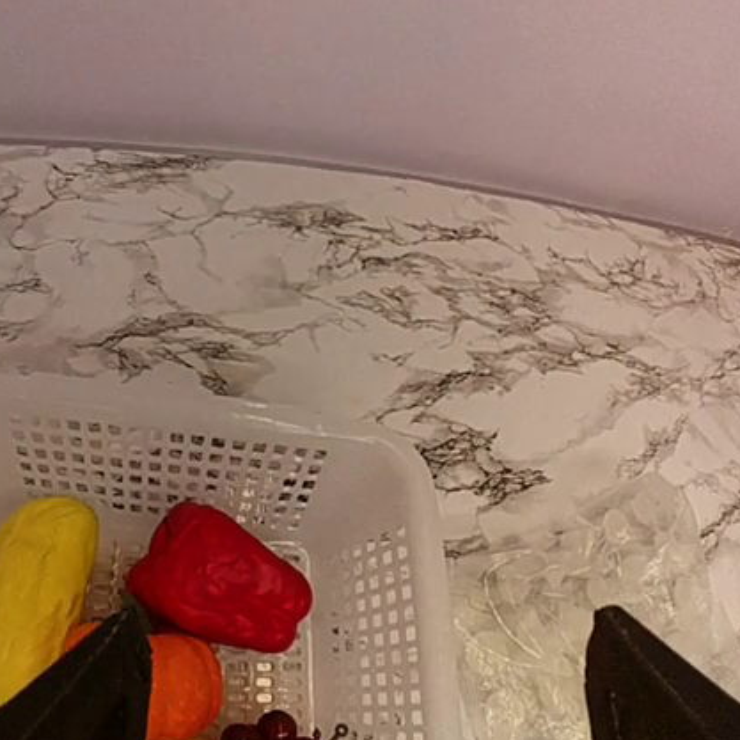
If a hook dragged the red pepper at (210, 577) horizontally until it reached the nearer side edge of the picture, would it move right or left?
left
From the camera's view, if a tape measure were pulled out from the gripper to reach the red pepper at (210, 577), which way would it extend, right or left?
left
